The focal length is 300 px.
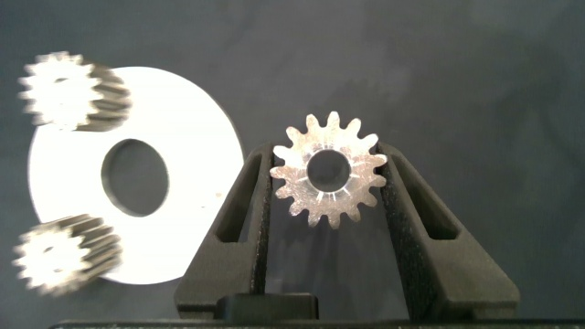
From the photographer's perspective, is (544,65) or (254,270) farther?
(544,65)

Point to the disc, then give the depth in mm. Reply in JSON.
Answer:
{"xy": [196, 184], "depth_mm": 184}

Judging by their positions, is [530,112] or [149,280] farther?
[149,280]

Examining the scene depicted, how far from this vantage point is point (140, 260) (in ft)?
0.63

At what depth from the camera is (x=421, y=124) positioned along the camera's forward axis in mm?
176

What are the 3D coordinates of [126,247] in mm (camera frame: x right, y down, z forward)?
(-110, 54, 192)

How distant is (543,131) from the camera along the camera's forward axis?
17.1 centimetres

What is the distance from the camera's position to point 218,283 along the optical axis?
67mm

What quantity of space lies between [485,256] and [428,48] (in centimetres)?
13.9

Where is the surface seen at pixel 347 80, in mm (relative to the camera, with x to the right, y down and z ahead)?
(31, -51, 178)

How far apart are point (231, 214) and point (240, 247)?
0.01 meters

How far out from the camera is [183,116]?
0.18 meters

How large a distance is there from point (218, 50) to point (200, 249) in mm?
144

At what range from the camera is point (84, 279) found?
17.5 centimetres

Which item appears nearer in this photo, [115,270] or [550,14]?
[550,14]

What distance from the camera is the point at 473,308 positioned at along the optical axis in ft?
0.20

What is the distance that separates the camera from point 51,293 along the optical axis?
20.7cm
